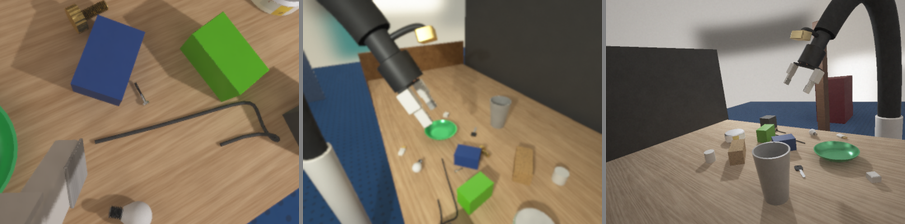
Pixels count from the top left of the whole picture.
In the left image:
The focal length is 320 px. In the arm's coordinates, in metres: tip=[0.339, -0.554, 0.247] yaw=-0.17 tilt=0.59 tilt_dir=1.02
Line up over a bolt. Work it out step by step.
Bolt: pixel (141, 94)
Spot straight below the gripper: (142, 152)
Gap right in the image ≈ -0.001 m
Gap up in the image ≈ 0.059 m
Image right, in the arm's axes = (cos(yaw), sin(yaw)) = (cos(-0.17), sin(-0.17)) = (0.986, -0.169)
Image up, in the arm's axes = (-sin(yaw), cos(yaw)) = (0.169, 0.986)
Move = gap right × image right + gap up × image up = -0.001 × (0.986, -0.169) + 0.059 × (0.169, 0.986) = (0.009, 0.058) m
Target = tip + move = (0.339, -0.554) + (0.009, 0.058) = (0.348, -0.496) m
Distance to move = √(0.009² + 0.058²) = 0.059 m
Lined up before moving (within 0.02 m)? 0.059 ≥ 0.02, so no
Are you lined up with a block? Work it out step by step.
Block: pixel (107, 61)
Spot straight below the gripper: (142, 152)
Gap right in the image ≈ -0.037 m
Gap up in the image ≈ 0.083 m
Image right, in the arm's axes = (cos(yaw), sin(yaw)) = (cos(-0.17), sin(-0.17)) = (0.986, -0.169)
Image up, in the arm's axes = (-sin(yaw), cos(yaw)) = (0.169, 0.986)
Move = gap right × image right + gap up × image up = -0.037 × (0.986, -0.169) + 0.083 × (0.169, 0.986) = (-0.022, 0.088) m
Target = tip + move = (0.339, -0.554) + (-0.022, 0.088) = (0.317, -0.466) m
Distance to move = √((-0.022)² + 0.088²) = 0.091 m
Lined up (within 0.02 m)? 0.091 ≥ 0.02, so no
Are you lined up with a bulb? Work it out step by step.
Bulb: pixel (132, 215)
Spot straight below the gripper: (142, 152)
Gap right in the image ≈ -0.011 m
Gap up in the image ≈ -0.055 m
Image right, in the arm's axes = (cos(yaw), sin(yaw)) = (cos(-0.17), sin(-0.17)) = (0.986, -0.169)
Image up, in the arm's axes = (-sin(yaw), cos(yaw)) = (0.169, 0.986)
Move = gap right × image right + gap up × image up = -0.011 × (0.986, -0.169) + (-0.055) × (0.169, 0.986) = (-0.020, -0.052) m
Target = tip + move = (0.339, -0.554) + (-0.020, -0.052) = (0.319, -0.606) m
Distance to move = √((-0.020)² + (-0.052)²) = 0.056 m
Lined up (within 0.02 m)? 0.056 ≥ 0.02, so no
